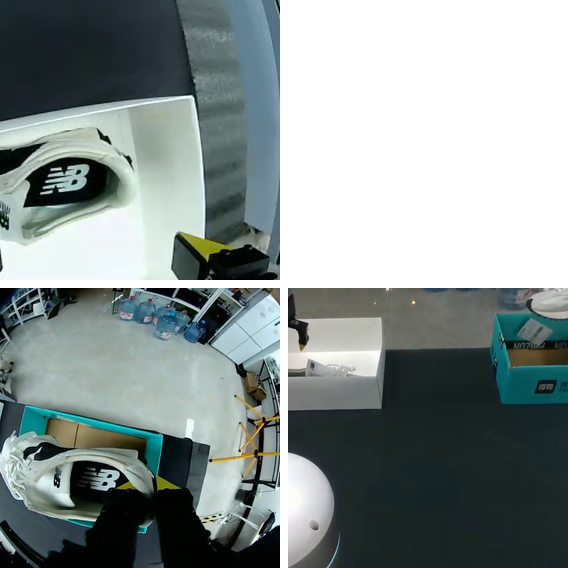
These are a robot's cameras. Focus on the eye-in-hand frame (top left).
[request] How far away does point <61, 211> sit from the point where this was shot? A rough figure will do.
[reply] 250mm
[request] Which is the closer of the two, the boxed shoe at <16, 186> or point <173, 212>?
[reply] The boxed shoe at <16, 186>
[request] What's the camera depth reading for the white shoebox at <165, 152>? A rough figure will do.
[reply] 266mm
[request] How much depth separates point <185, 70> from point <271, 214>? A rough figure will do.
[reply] 310mm
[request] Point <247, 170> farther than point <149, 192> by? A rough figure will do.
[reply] 139mm
